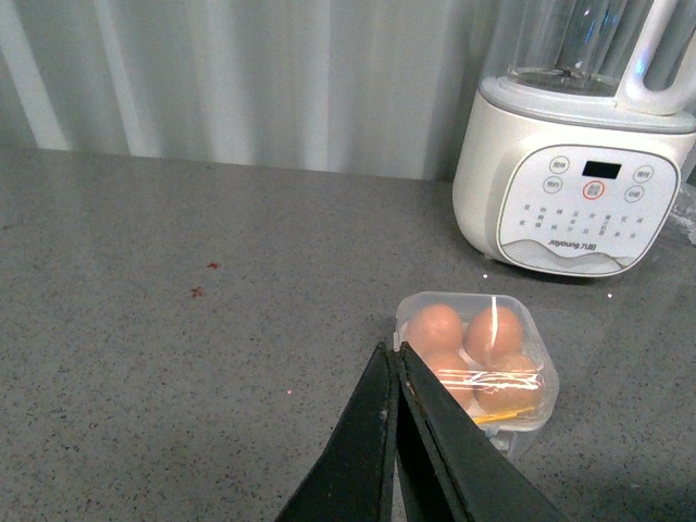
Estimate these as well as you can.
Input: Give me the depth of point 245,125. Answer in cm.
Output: about 65.9 cm
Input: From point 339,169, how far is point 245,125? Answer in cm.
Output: about 15.8 cm
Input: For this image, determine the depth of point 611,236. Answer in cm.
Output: about 41.1 cm
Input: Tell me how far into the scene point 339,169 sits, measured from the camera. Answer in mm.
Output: about 685 mm
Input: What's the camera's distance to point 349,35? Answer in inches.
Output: about 23.0 in
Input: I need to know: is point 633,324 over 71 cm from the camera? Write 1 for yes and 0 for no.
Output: 0
